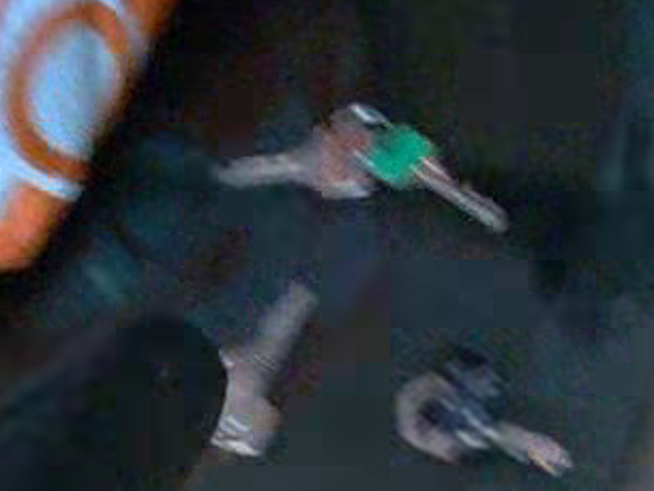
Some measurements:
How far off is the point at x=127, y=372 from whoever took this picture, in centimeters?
8.3 centimeters

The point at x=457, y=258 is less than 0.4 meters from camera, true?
Yes

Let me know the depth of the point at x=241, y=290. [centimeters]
24.4 centimeters

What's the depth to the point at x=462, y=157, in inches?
9.8 inches

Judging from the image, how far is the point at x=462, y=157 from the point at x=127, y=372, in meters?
0.180 meters

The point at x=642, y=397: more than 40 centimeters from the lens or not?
No

